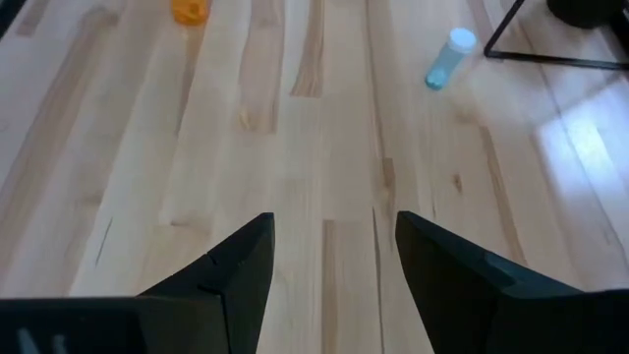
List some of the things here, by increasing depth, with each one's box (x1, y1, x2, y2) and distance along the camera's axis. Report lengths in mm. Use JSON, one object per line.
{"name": "light blue vial", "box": [425, 28, 477, 90], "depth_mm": 297}
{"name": "black metal stand", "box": [484, 0, 629, 71], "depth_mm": 378}

